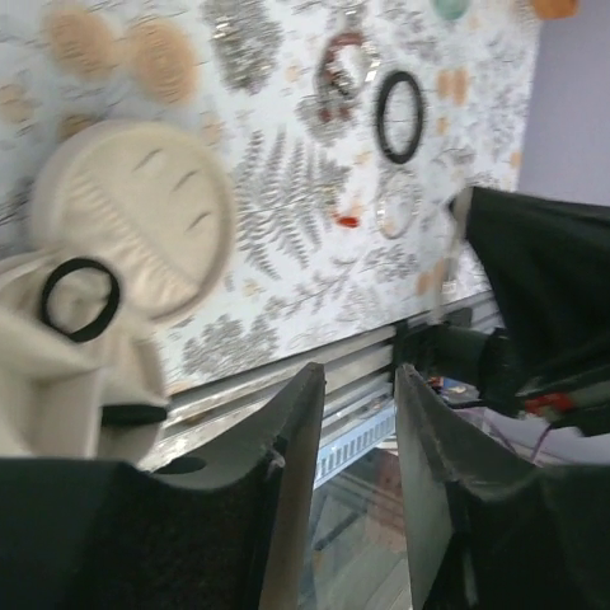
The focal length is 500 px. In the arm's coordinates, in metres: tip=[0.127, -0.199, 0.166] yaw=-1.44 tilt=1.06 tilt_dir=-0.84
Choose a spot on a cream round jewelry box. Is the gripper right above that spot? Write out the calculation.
Cream round jewelry box: pixel (131, 197)
Going straight down, the gripper lands at: (115, 297)
Gap right in the image ≈ 0.026 m
Gap up in the image ≈ 0.038 m
Image right, in the arm's axes = (cos(yaw), sin(yaw)) = (cos(-1.44), sin(-1.44)) = (0.130, -0.991)
Image up, in the arm's axes = (-sin(yaw), cos(yaw)) = (0.991, 0.130)
Move = gap right * image right + gap up * image up = 0.026 * (0.130, -0.991) + 0.038 * (0.991, 0.130) = (0.041, -0.021) m
New position = tip + move = (0.127, -0.199) + (0.041, -0.021) = (0.168, -0.220) m
Length of the move = sqrt(0.041^2 + (-0.021)^2) = 0.046 m
Lined up (within 0.02 m)? 0.046 >= 0.02, so no
